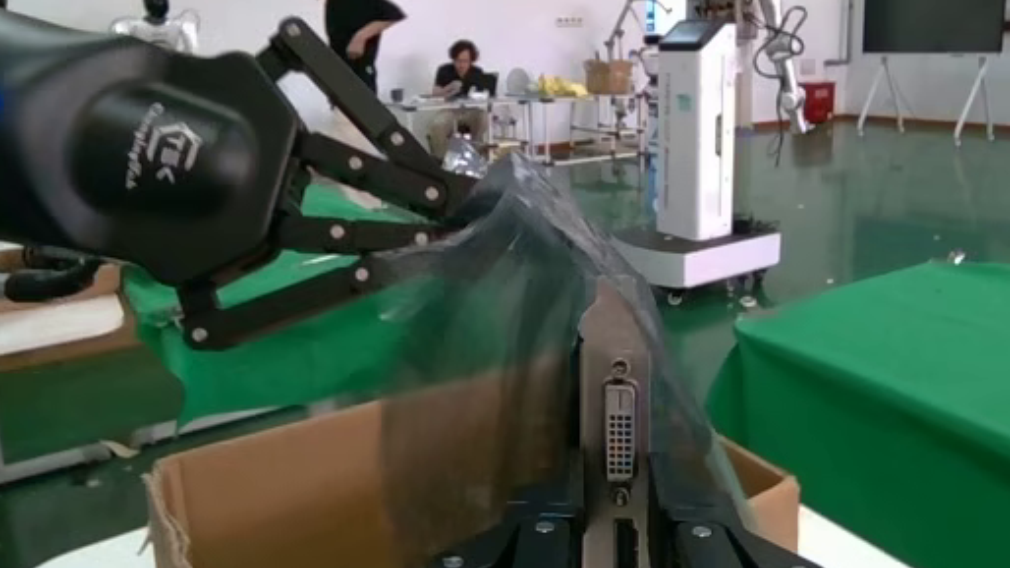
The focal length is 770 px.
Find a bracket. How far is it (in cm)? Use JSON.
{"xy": [619, 401], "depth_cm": 14.6}
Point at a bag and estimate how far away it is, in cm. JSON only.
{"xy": [513, 305], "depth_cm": 17.3}
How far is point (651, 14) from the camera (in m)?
6.45
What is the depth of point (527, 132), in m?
5.84
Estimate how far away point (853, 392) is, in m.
0.83
